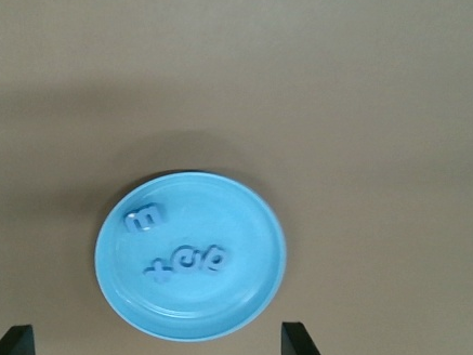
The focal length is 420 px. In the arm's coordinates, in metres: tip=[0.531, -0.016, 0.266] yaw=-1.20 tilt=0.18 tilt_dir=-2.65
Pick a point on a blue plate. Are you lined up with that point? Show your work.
Blue plate: at (191, 247)
Where the gripper would land: (165, 158)
Gap right in the image ≈ 0.026 m
Gap up in the image ≈ -0.097 m
Image right, in the arm's axes = (cos(yaw), sin(yaw)) = (cos(-1.20), sin(-1.20)) = (0.362, -0.932)
Image up, in the arm's axes = (-sin(yaw), cos(yaw)) = (0.932, 0.362)
Move = gap right × image right + gap up × image up = 0.026 × (0.362, -0.932) + (-0.097) × (0.932, 0.362) = (-0.081, -0.059) m
Target = tip + move = (0.531, -0.016) + (-0.081, -0.059) = (0.450, -0.075) m
Distance to move = √((-0.081)² + (-0.059)²) = 0.100 m
Lined up (within 0.02 m)? 0.100 ≥ 0.02, so no
